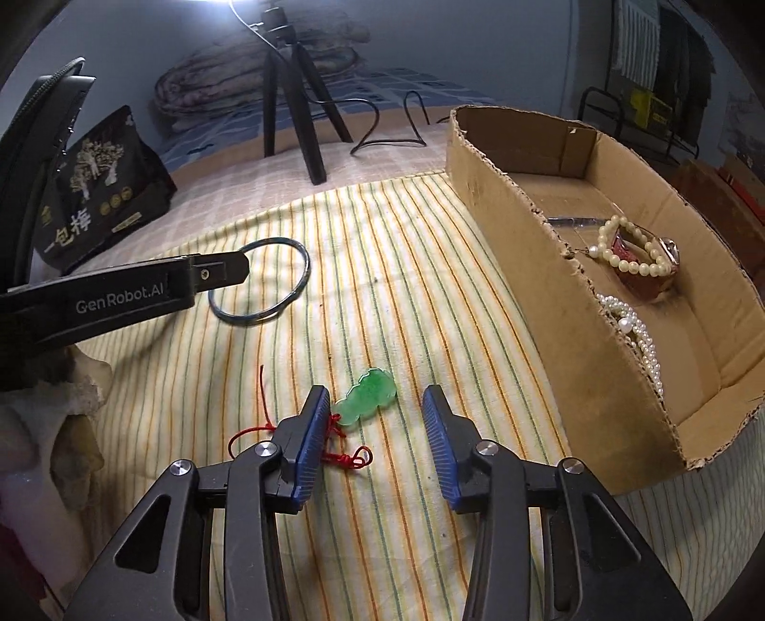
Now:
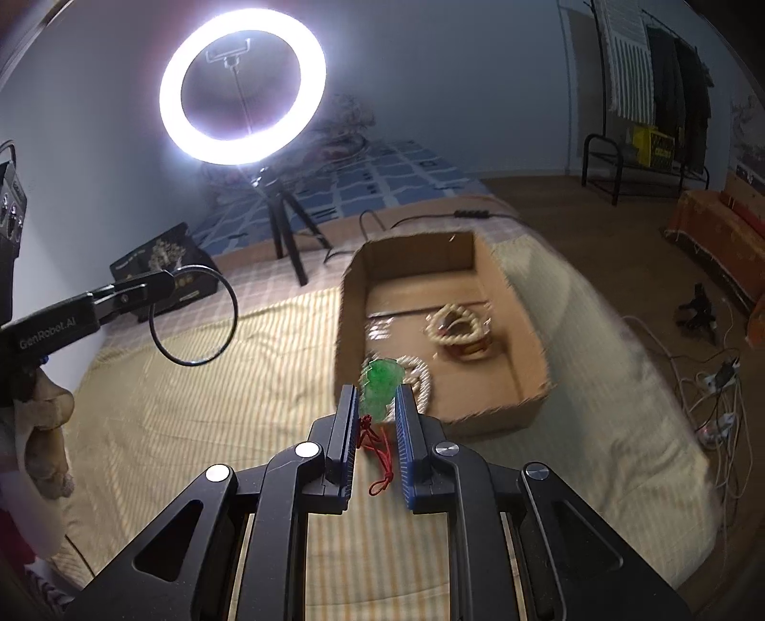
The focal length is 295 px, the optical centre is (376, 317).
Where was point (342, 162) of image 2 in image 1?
[327, 78]
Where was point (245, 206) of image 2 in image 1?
[206, 127]
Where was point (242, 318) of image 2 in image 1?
[215, 237]
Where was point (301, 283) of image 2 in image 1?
[318, 180]
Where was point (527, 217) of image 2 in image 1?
hidden
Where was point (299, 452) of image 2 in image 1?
on the gripper
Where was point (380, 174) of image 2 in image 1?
[381, 87]
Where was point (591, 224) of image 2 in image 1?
hidden
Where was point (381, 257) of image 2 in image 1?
[478, 136]
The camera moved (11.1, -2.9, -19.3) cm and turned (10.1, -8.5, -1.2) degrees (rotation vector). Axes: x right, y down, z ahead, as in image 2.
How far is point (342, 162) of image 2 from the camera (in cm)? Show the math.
In image 1: (327, 78)
Lens distortion: too large to triangulate
Depth ≈ 108.1 cm
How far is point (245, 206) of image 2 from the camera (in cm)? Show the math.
In image 1: (206, 127)
Lens distortion: too large to triangulate
Depth ≈ 97.6 cm
